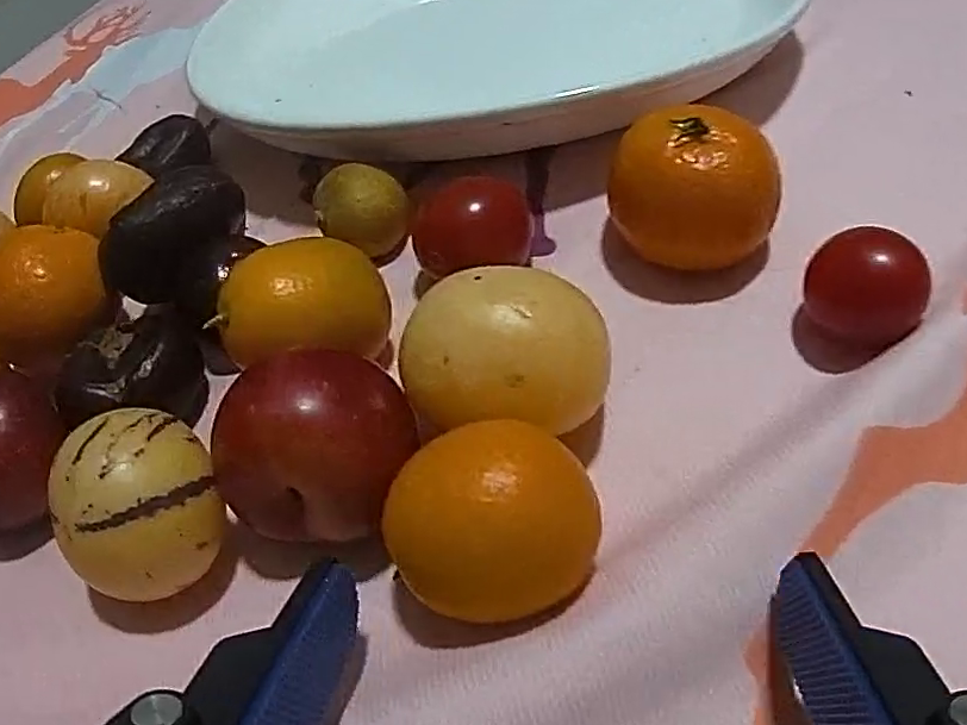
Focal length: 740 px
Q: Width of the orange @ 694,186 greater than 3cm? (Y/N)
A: Y
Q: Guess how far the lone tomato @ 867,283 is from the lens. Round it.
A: 15cm
